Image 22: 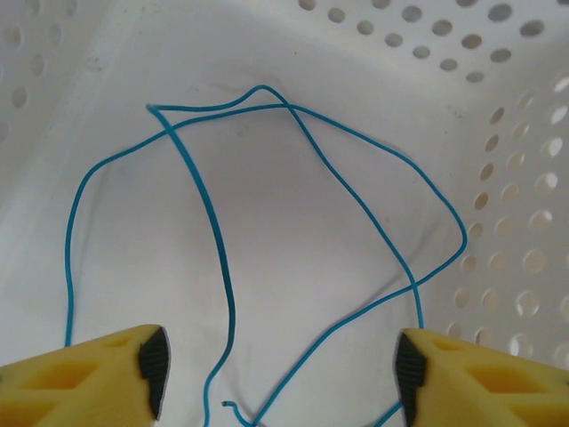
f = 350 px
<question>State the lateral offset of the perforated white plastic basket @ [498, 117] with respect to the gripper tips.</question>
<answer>Right 10.2 cm.</answer>
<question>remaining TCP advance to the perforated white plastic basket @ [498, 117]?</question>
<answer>9.9 cm.</answer>
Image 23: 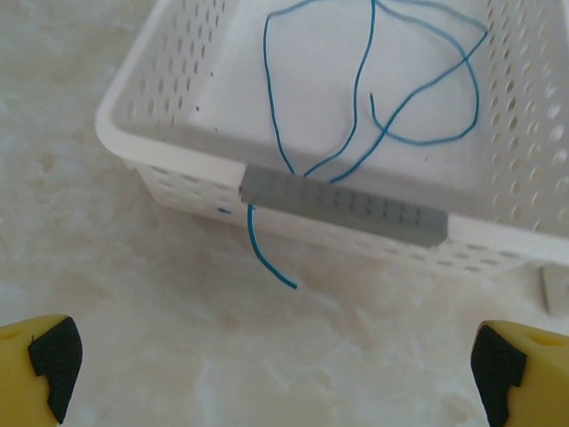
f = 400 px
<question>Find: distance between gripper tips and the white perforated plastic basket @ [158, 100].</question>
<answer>15.1 cm.</answer>
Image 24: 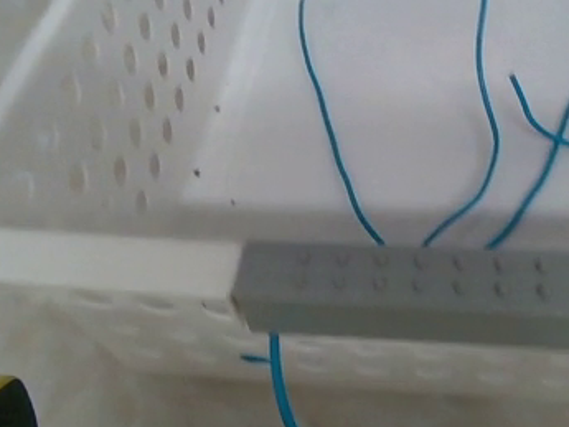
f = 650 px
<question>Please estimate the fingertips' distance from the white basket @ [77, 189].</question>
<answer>10.3 cm.</answer>
